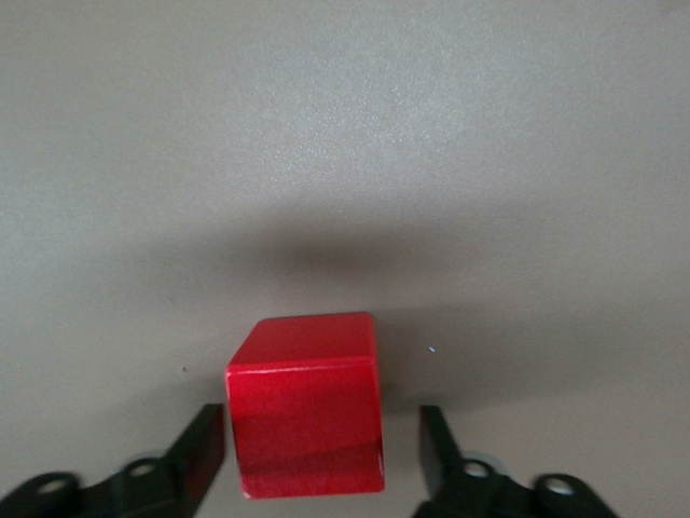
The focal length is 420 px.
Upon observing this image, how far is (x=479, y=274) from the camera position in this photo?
6.75 inches

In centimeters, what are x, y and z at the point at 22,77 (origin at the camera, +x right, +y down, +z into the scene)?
(-12.5, -7.1, 15.9)

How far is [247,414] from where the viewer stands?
0.129 m

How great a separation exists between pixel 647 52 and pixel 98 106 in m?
0.209

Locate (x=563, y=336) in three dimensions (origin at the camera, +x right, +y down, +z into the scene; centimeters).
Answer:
(9.1, 3.1, 17.6)

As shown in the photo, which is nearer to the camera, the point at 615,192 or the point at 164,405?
the point at 615,192

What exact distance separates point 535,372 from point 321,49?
158 millimetres

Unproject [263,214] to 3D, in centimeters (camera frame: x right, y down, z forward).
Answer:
(-3.4, -2.0, 16.8)

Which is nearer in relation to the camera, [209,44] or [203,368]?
[209,44]

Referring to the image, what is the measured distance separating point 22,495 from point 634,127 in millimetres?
224

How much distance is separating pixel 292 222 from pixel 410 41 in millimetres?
81

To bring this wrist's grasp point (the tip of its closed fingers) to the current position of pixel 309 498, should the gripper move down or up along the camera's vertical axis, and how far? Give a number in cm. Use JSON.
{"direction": "down", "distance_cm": 4.7}

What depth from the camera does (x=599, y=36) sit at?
0.502ft

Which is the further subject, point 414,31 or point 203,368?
point 203,368

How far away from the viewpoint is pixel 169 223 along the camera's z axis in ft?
0.555

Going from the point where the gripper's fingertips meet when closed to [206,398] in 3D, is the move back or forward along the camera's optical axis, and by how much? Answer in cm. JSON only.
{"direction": "forward", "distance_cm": 2.0}

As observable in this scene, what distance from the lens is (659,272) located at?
170 mm

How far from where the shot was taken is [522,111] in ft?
0.521

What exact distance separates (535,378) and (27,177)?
227 mm

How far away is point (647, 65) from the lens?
0.155m

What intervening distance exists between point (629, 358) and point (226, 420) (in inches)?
6.97

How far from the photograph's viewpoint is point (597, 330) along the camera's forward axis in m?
0.176

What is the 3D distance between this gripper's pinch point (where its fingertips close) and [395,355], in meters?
0.041

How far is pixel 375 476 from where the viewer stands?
13.2cm

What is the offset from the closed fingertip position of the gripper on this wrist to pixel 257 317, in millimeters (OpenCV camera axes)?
(-28, -39, 12)
